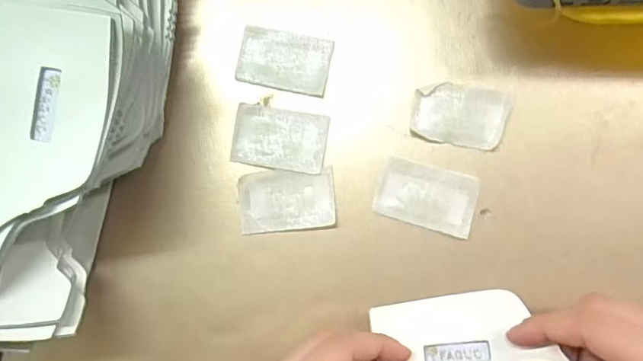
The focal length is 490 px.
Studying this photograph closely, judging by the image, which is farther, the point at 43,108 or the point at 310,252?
the point at 310,252

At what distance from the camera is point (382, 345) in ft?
0.80

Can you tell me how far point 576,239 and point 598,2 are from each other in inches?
4.80

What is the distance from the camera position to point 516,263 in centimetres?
26.7

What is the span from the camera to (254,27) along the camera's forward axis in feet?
0.95

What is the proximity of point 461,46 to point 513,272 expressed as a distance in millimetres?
131

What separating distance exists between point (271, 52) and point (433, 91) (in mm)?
97

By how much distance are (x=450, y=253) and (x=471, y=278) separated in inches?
0.68

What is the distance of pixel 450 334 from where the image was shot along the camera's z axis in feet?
0.86

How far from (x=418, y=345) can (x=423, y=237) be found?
58 millimetres

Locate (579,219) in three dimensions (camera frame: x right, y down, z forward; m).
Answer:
(0.141, 0.021, 0.266)

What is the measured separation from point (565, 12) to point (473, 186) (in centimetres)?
9.9

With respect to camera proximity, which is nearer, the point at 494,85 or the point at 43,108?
the point at 43,108

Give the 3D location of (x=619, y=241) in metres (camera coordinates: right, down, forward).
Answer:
(0.162, 0.033, 0.264)

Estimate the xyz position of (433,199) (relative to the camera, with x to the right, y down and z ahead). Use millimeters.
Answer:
(63, 10, 273)

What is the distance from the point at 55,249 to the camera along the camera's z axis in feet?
0.85

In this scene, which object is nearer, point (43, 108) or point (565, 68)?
point (43, 108)

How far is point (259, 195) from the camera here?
283 millimetres

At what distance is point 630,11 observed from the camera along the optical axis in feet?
0.76

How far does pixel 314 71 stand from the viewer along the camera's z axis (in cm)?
28.6

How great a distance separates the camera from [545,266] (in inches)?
10.44
